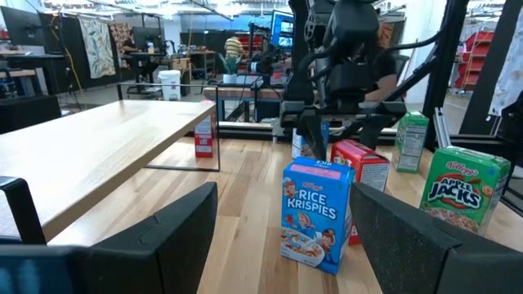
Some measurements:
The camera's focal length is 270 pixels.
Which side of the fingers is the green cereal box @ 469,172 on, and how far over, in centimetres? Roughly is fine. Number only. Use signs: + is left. -25
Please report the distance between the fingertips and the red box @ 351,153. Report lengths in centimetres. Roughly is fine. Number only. 24
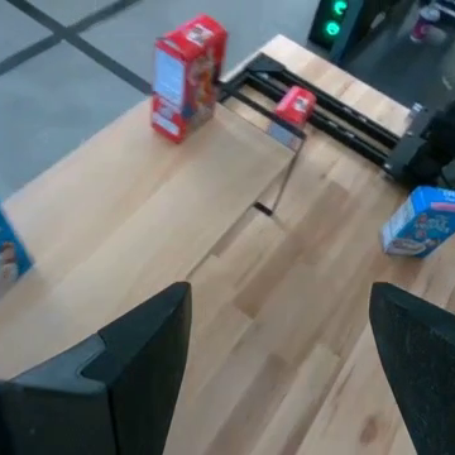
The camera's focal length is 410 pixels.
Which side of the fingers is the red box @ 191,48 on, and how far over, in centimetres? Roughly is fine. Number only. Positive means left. 7
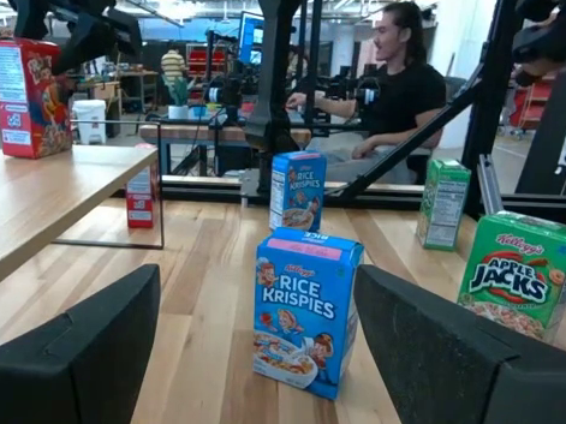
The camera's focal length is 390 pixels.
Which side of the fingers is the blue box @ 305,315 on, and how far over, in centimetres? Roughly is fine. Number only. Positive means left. -5
